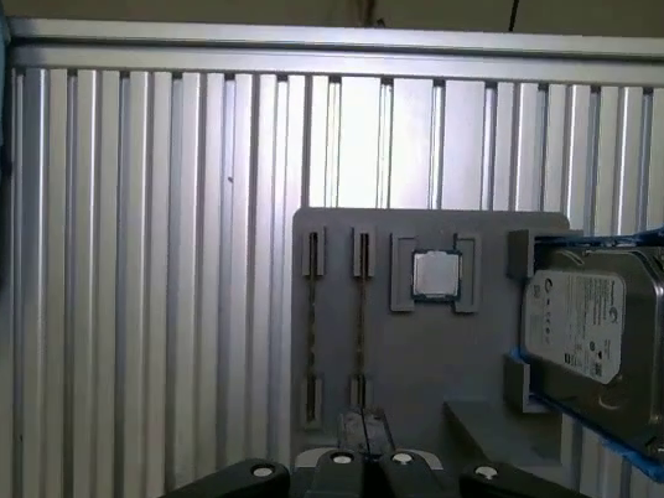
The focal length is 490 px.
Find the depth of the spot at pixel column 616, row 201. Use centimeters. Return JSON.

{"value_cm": 37.8}

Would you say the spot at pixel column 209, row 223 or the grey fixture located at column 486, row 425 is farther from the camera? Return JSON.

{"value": "spot at pixel column 209, row 223"}

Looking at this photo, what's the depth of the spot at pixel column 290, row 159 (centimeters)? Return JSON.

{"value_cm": 37.3}

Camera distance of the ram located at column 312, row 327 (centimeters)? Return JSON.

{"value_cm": 36.2}

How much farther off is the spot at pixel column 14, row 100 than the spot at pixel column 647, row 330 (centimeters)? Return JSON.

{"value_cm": 14.3}

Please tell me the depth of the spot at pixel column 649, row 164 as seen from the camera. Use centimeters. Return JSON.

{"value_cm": 37.6}

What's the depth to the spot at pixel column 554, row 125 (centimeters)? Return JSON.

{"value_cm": 37.6}

